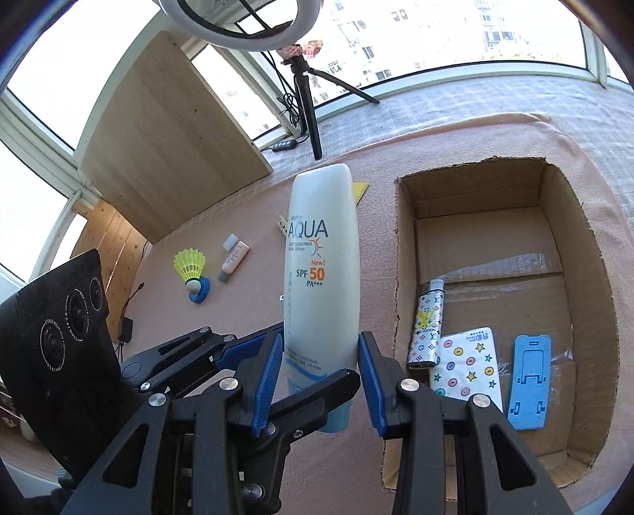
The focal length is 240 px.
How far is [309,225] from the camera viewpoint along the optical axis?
106 mm

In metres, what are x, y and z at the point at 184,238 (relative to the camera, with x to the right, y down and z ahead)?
(-0.347, -0.095, 0.563)

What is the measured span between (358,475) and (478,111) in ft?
1.71

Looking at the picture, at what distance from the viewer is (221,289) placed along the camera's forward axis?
14.92 inches

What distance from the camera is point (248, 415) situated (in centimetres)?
6.7

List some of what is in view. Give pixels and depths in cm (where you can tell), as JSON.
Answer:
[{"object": "open cardboard box", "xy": [476, 193], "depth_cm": 19.6}, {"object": "blue phone stand", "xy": [529, 380]}, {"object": "patterned lighter", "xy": [426, 329], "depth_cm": 17.1}, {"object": "dotted pack", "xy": [468, 365], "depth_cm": 14.2}, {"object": "white AQUA sunscreen bottle", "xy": [321, 257], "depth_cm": 10.4}]

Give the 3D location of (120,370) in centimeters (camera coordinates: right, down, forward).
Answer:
(-11.2, 5.4, 9.7)

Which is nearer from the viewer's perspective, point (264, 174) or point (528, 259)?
point (528, 259)

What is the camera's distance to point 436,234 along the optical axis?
22.9cm

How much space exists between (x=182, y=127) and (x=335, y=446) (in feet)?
1.92

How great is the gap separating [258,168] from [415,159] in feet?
1.03

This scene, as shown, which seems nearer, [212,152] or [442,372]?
[442,372]

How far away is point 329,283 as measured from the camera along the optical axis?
0.10m

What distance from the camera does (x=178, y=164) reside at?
45.4cm

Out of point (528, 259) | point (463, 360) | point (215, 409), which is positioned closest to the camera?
point (215, 409)

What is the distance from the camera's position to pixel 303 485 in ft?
0.60

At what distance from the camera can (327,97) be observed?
1.483ft

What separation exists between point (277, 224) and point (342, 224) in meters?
0.28
